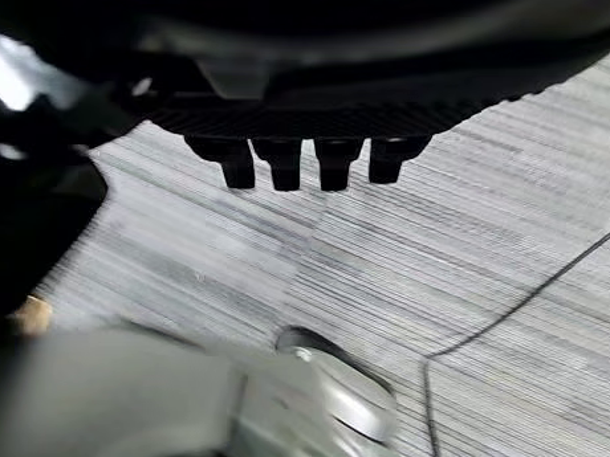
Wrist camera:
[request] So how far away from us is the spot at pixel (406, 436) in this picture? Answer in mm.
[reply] Close to 551 millimetres.
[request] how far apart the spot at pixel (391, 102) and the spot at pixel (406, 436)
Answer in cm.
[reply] About 59.5 centimetres, straight-line.
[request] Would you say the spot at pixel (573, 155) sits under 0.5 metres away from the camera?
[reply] no
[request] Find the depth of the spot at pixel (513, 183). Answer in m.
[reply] Looks like 0.612 metres.
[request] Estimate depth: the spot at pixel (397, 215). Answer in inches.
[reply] Depth: 25.0 inches.
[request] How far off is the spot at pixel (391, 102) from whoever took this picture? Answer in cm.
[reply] Maybe 6.8 centimetres.
